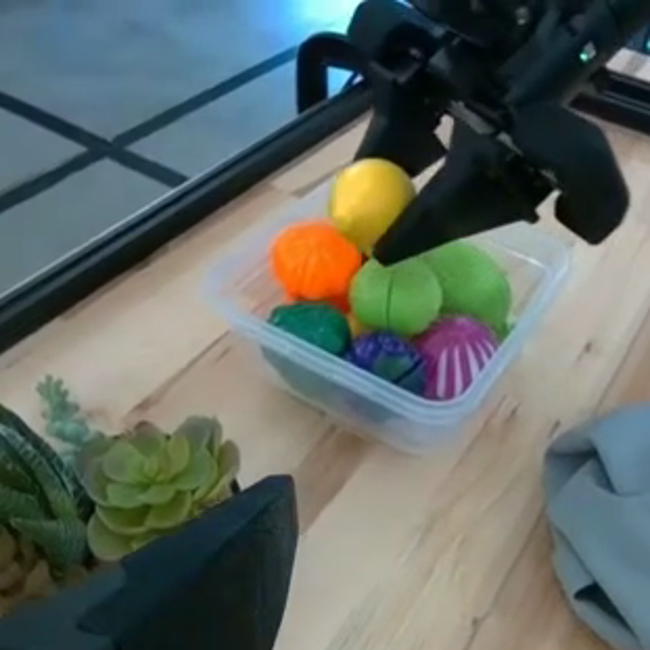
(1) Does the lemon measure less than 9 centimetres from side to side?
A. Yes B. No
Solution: A
